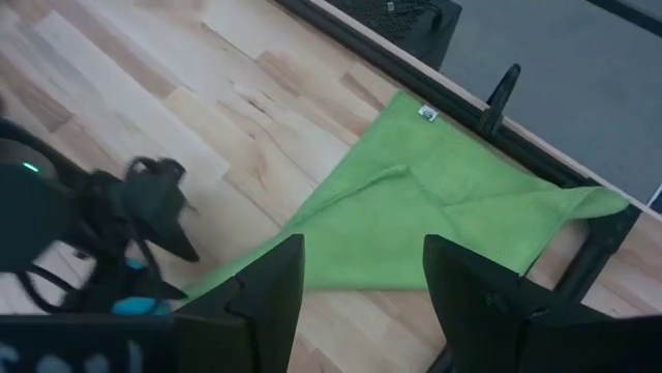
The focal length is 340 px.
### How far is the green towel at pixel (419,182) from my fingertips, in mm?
304 millimeters

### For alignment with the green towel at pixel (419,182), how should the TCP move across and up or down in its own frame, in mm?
93 millimeters right and 78 millimeters down

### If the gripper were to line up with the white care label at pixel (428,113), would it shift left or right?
right

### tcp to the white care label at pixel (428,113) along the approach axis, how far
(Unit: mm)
333 millimeters

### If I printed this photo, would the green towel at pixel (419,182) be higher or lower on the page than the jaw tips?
higher

